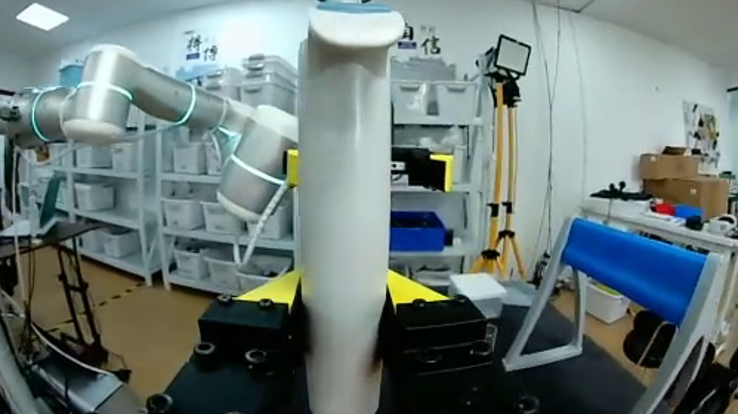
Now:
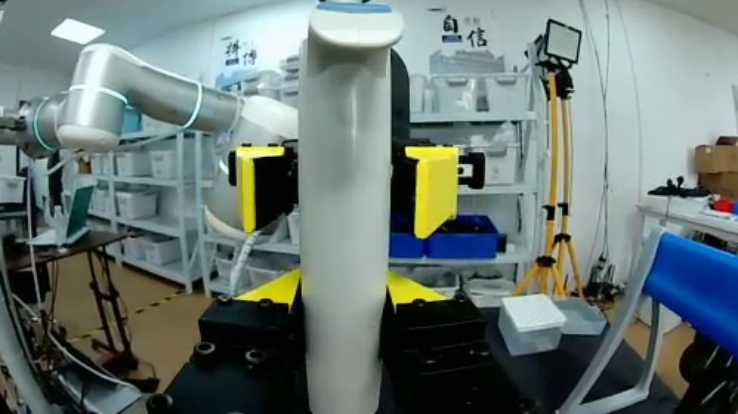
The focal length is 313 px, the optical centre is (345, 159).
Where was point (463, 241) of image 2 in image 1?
[413, 235]
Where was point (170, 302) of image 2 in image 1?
[131, 294]
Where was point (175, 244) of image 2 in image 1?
[133, 236]
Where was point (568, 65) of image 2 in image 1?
[516, 77]
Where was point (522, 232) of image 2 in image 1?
[468, 228]
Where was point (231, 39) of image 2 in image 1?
[193, 33]
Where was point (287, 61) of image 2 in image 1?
[249, 59]
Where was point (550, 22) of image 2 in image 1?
[502, 37]
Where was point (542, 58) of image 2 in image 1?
[491, 69]
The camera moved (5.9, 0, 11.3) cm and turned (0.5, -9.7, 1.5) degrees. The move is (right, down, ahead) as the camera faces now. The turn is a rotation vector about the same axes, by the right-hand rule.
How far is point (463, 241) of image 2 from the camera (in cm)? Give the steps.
Match in image 1: (413, 235)
Lens distortion: too large to triangulate
Estimated depth ≈ 160.7 cm
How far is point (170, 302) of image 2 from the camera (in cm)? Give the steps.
Match in image 1: (131, 294)
Lens distortion: too large to triangulate
Estimated depth ≈ 199.3 cm
